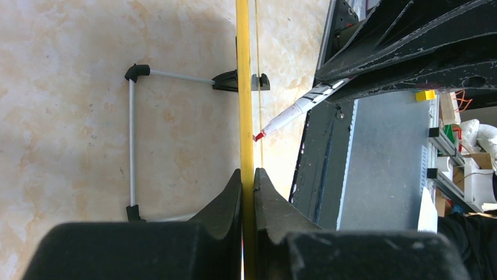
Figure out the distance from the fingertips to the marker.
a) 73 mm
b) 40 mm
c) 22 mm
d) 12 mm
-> a
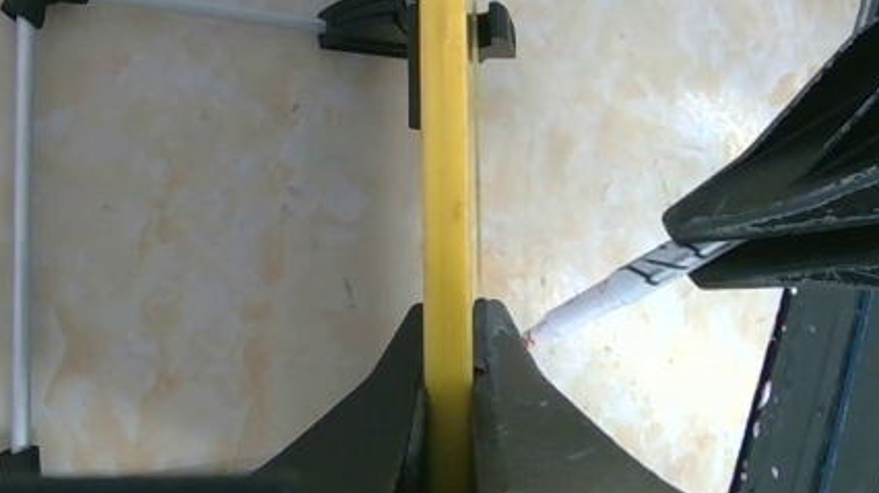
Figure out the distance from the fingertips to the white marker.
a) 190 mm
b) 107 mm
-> b
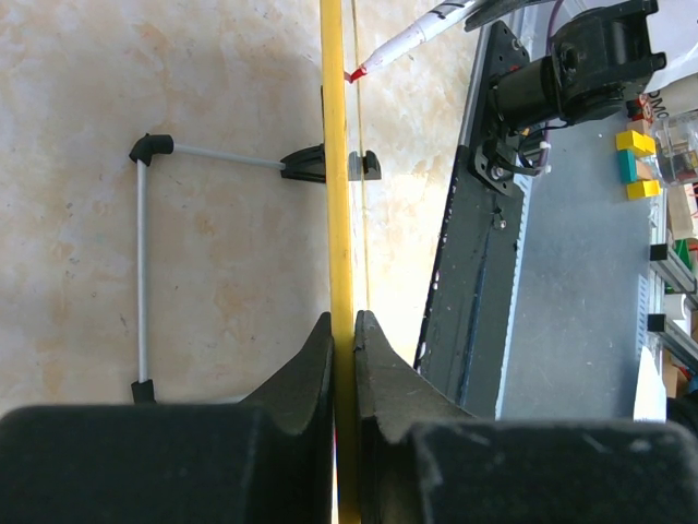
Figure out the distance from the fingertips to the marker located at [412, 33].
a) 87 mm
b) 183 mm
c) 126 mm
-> c
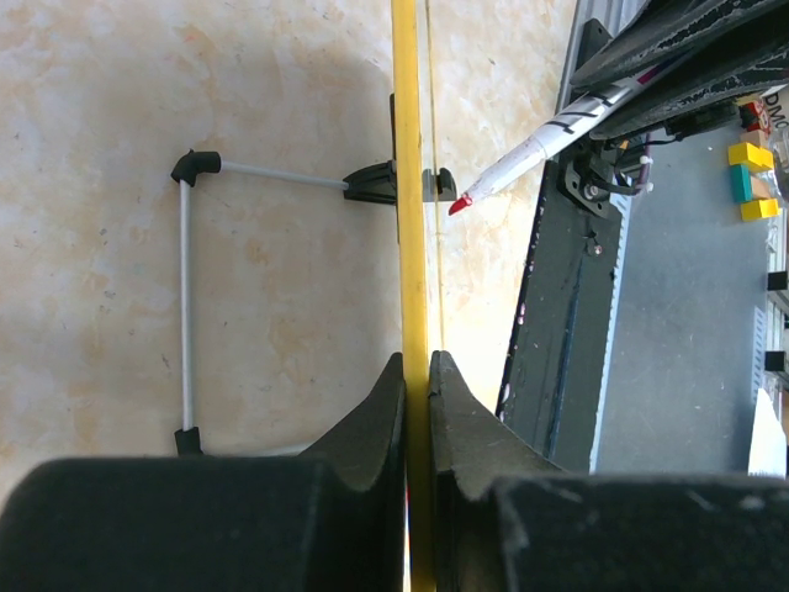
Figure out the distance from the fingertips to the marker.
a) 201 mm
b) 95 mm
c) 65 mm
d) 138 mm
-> b
